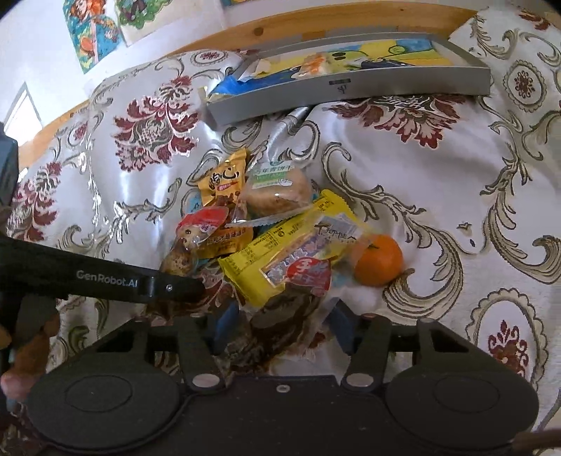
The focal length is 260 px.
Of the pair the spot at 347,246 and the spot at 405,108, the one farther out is the spot at 405,108.
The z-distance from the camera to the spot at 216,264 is 22 cm.
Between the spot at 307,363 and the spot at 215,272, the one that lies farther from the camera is the spot at 215,272.
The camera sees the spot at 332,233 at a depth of 19 cm.
